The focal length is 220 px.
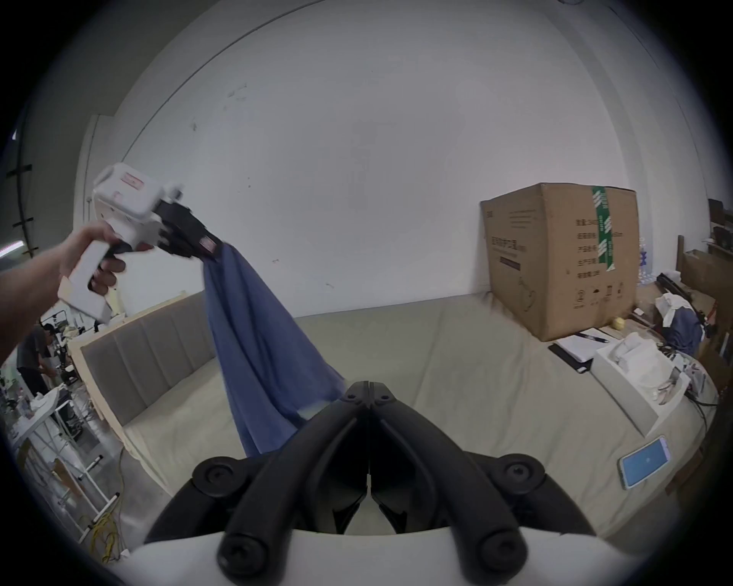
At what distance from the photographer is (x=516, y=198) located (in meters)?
0.60

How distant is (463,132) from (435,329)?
1056 mm

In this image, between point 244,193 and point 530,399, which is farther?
point 244,193

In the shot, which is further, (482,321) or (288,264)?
(288,264)

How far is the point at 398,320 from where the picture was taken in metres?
0.99

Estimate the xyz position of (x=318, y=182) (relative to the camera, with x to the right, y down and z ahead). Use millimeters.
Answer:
(-273, -637, 1129)

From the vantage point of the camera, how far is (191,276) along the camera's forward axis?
4.931ft

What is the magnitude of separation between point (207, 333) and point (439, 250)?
4.405 feet

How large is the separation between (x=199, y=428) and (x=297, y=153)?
1413 mm

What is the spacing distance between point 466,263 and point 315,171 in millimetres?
1007

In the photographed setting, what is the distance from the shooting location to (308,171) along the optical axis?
3.667 ft

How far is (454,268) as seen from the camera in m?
1.13

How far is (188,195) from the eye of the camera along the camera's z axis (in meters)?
1.31

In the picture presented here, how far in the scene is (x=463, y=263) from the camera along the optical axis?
111.7 centimetres

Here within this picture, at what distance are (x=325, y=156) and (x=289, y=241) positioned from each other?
0.55 metres

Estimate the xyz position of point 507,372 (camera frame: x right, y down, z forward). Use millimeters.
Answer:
(379, 214, 480)

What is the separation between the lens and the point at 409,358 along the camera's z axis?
0.67m

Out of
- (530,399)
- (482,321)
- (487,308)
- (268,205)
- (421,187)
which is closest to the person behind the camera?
(530,399)

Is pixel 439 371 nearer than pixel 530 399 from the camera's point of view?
No

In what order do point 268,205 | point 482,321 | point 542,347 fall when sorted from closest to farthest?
point 542,347 → point 482,321 → point 268,205

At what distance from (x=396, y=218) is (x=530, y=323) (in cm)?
82.3

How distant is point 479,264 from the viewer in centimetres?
109.9

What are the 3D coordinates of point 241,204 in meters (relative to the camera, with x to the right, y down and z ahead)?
(-0.852, -0.608, 1.251)
